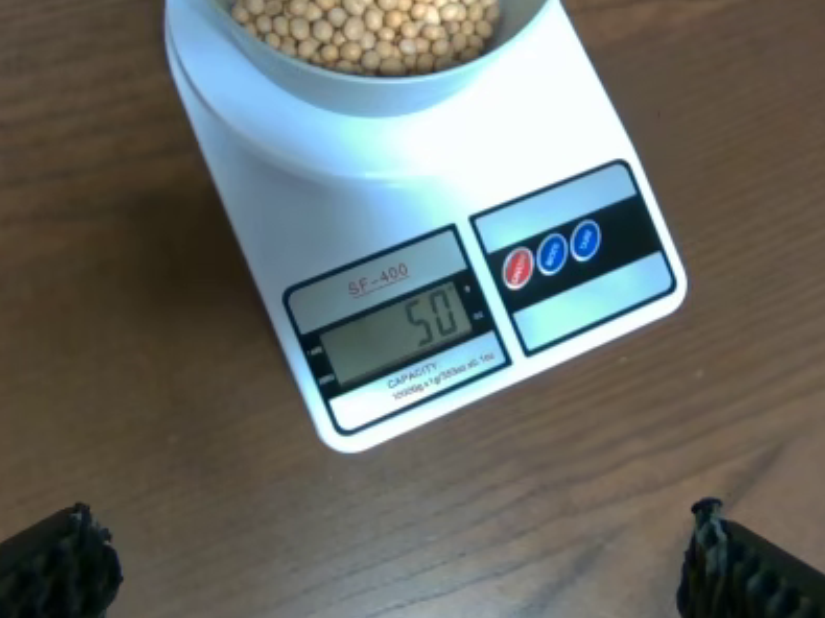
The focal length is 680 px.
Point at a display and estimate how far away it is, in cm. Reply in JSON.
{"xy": [420, 324], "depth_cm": 24.2}
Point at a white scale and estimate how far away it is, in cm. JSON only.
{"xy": [452, 232], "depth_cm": 24.6}
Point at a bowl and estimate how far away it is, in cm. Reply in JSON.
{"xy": [368, 105], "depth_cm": 20.7}
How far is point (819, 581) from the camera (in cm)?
7.5
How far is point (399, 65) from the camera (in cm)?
22.4
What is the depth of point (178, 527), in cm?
23.6
